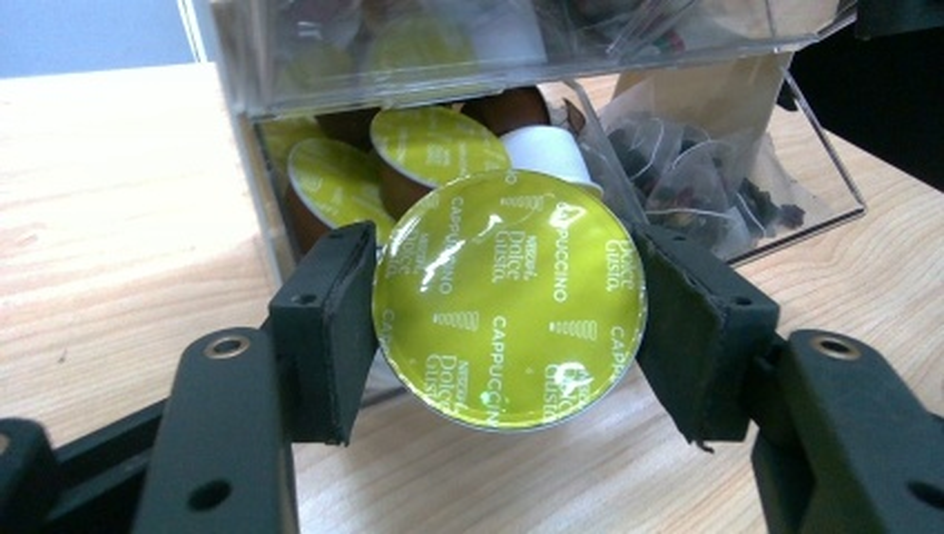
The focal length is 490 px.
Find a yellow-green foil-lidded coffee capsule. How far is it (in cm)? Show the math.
Position in the image: (508, 283)
Edge pixels: (375, 300), (644, 300)
Apparent size = 644 − 375 = 269 px
True size ≈ 4.9 cm
Distance = focal length × true size ÷ apparent size = 490 × 4.9 ÷ 269 = 8.9 cm
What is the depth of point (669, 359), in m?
0.083
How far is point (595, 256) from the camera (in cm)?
8.7
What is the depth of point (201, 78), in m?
0.401
